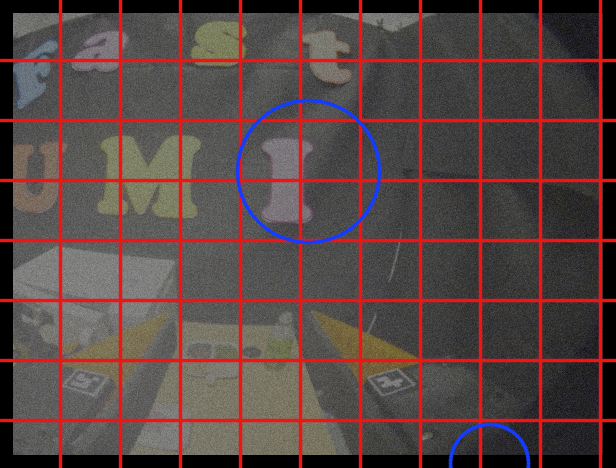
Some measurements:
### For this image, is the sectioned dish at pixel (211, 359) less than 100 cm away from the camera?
Yes.

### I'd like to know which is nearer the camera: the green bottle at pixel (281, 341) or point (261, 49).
The green bottle at pixel (281, 341).

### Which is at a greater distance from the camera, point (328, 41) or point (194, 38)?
Point (328, 41).

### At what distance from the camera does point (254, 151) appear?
Approximately 77.6 cm.

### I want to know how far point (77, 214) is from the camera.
Approximately 62.7 cm.

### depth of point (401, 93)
Approximately 83.7 cm.

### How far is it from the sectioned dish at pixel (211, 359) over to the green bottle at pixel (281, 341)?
Approximately 21.0 cm.

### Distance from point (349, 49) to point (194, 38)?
Approximately 59.4 cm.

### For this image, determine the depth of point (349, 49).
Approximately 75.5 cm.

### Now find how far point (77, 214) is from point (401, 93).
Approximately 133.5 cm.

